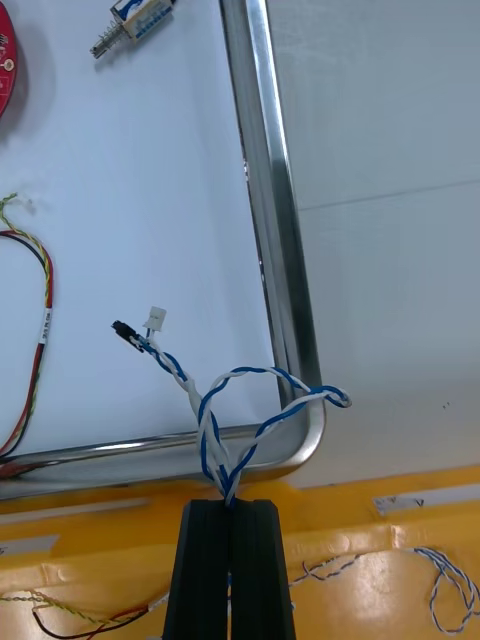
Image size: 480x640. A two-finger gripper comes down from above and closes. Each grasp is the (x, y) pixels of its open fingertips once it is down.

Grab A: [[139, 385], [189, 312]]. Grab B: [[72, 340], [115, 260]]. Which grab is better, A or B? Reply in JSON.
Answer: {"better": "A", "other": "misses"}

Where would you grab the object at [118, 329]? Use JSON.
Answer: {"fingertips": [[144, 368], [176, 323]]}

